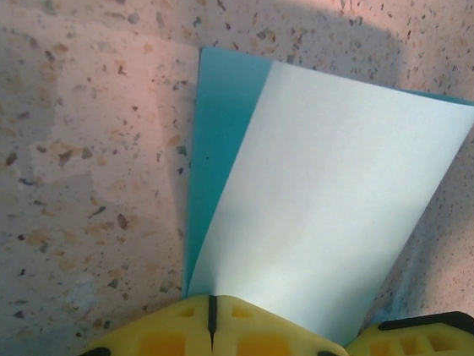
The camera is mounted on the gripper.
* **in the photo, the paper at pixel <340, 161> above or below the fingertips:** above
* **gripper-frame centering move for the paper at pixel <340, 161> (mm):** right: 38; up: 36
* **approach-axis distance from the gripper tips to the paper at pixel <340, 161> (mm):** 25
